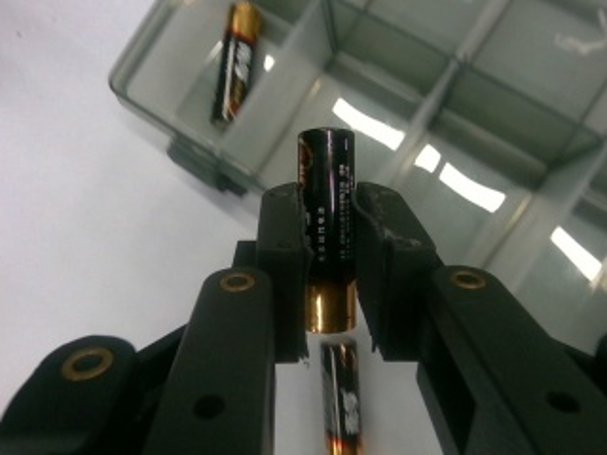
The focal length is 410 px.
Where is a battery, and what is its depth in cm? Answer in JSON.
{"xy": [243, 23], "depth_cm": 16.5}
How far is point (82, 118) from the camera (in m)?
0.190
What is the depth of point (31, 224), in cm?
19.2
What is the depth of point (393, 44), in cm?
13.4
